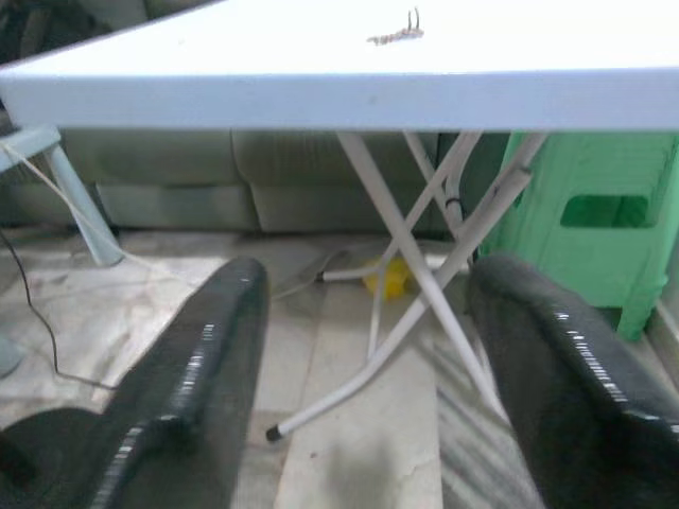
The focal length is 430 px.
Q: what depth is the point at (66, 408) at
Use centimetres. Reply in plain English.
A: The depth of the point at (66, 408) is 91cm.
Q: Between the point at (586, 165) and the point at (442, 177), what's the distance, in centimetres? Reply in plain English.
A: The segment joining the point at (586, 165) and the point at (442, 177) has a length of 27cm.
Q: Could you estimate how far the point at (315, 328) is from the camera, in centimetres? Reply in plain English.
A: Measured from the camera, the point at (315, 328) is 108cm away.
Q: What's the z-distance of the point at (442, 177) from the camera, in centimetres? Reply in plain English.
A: The depth of the point at (442, 177) is 85cm.
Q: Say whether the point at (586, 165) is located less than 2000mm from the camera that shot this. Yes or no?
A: Yes.
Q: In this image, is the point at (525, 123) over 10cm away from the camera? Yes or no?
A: Yes.
